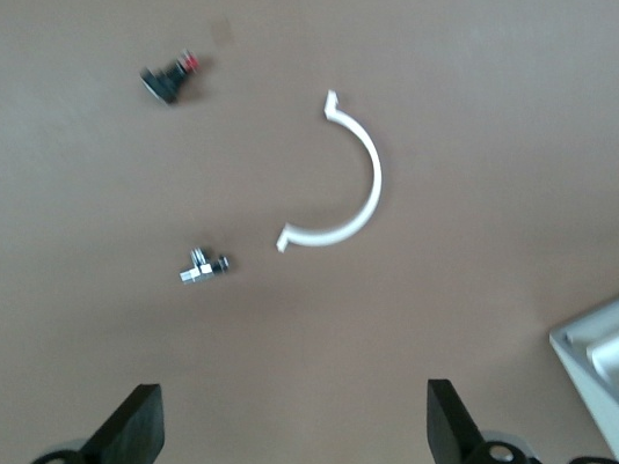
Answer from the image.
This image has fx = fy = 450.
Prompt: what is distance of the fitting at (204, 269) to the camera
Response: 0.568m

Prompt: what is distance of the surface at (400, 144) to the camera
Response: 0.526m

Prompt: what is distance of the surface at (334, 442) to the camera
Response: 0.630m

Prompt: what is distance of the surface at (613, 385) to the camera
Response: 0.438m

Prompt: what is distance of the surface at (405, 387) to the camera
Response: 0.600m

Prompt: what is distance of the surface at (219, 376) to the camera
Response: 0.621m

